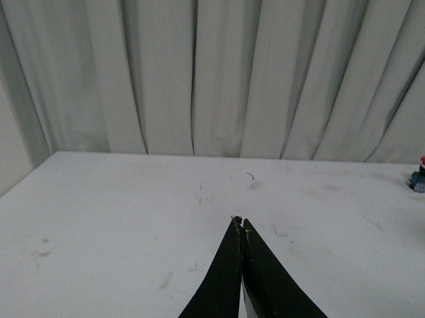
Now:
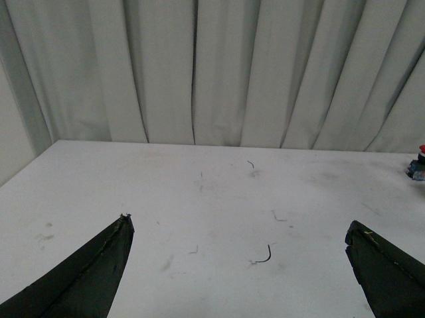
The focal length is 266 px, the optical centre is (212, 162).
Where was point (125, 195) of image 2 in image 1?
[123, 208]
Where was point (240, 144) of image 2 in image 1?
[239, 155]
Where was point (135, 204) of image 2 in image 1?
[133, 218]
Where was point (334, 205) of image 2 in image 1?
[335, 219]
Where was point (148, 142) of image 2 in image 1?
[147, 153]
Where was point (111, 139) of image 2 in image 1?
[109, 150]
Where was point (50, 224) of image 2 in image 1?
[46, 241]
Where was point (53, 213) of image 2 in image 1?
[50, 228]
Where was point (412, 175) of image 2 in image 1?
[413, 187]
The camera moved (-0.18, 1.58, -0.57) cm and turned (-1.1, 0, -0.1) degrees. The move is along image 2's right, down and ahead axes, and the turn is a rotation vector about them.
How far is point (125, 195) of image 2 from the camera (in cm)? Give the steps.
In image 1: (123, 208)
Lens distortion: small
With the camera's turn undone = (123, 208) rotated by (1.1, 0, 0.1) degrees = (123, 203)
Disparity in y = 203 - 195 = 8 px, too small to triangulate
Estimated depth ≈ 51.7 cm
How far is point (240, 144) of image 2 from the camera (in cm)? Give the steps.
In image 1: (239, 155)
Lens distortion: small
With the camera's turn undone = (239, 155) rotated by (1.1, 0, 0.1) degrees = (239, 150)
Disparity in y = 150 - 144 = 6 px, too small to triangulate
Estimated depth ≈ 69.5 cm
